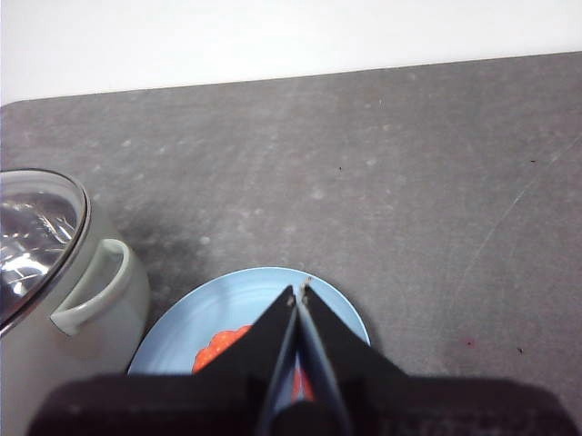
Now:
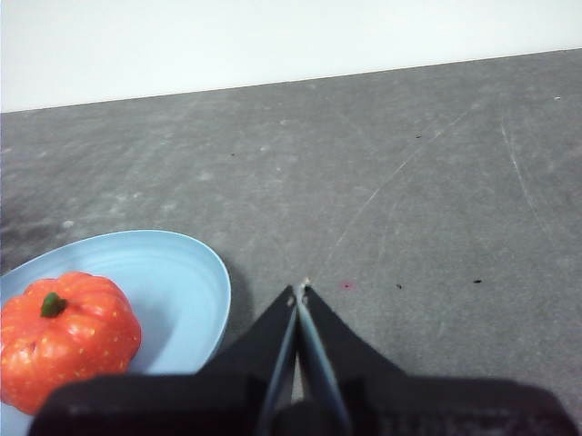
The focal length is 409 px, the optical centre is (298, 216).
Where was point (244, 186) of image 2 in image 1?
[357, 211]
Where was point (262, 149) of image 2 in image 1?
[369, 163]
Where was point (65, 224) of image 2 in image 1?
[202, 240]
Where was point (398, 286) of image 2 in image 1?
[519, 350]
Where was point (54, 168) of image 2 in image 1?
[176, 170]
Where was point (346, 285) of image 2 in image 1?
[469, 343]
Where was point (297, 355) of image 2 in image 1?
on the gripper
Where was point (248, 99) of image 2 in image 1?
[346, 92]
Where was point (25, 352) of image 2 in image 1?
hidden
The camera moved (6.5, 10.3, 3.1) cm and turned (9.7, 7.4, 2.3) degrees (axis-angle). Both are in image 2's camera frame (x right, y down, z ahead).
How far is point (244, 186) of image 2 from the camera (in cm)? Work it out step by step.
Match in image 1: (357, 211)
Lens distortion: small
Without the rotation = (357, 211) rotated by (-9.7, -7.4, -2.3) degrees = (305, 279)
Parallax in y = 279 - 186 = 93 px
Pixels from centre = 279 - 216 = 63 px
Depth = (focal length × move down - pixels from centre × move ahead) / parallax = (409 × 10.3 - 63 × 3.1) / 93 = (4212.7 - 195.3) / 93 = 4017.4 / 93 = 43.2 cm
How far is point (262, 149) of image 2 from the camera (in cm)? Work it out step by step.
Match in image 1: (369, 163)
Lens distortion: small
Without the rotation = (369, 163) rotated by (-9.7, -7.4, -2.3) degrees = (314, 231)
Parallax in y = 231 - 149 = 82 px
Pixels from centre = 231 - 216 = 15 px
Depth = (focal length × move down - pixels from centre × move ahead) / parallax = (409 × 10.3 - 15 × 3.1) / 82 = (4212.7 - 46.5) / 82 = 4166.2 / 82 = 50.8 cm
